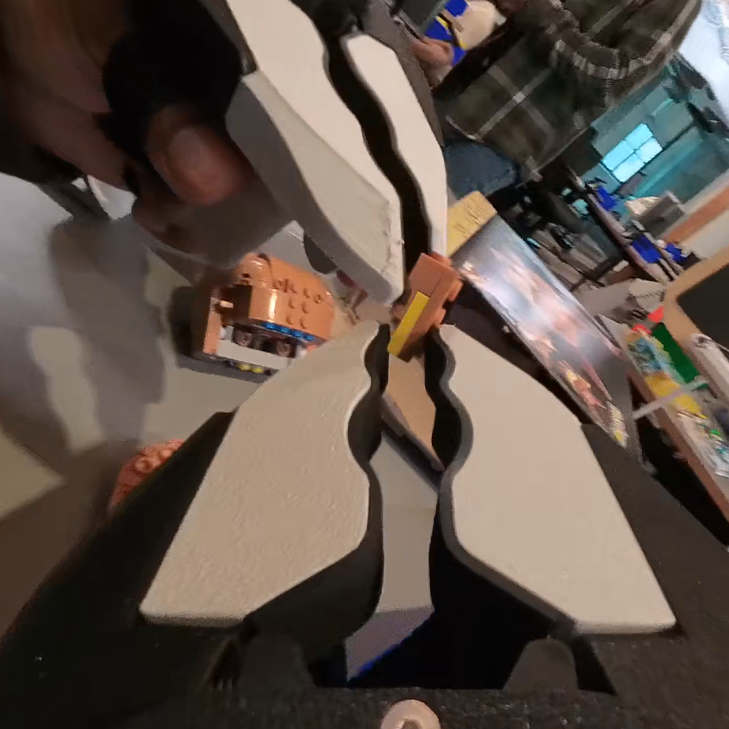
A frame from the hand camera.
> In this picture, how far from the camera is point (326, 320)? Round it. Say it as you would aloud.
Twenty-eight centimetres.
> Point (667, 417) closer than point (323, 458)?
No.
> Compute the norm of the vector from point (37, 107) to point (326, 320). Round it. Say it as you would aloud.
Fourteen centimetres.
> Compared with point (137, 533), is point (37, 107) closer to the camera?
No.
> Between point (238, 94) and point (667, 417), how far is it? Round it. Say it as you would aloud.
One hundred sixty-nine centimetres.
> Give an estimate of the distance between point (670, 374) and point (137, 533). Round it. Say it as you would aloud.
One hundred eighty-two centimetres.
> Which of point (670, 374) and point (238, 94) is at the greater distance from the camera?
Point (670, 374).
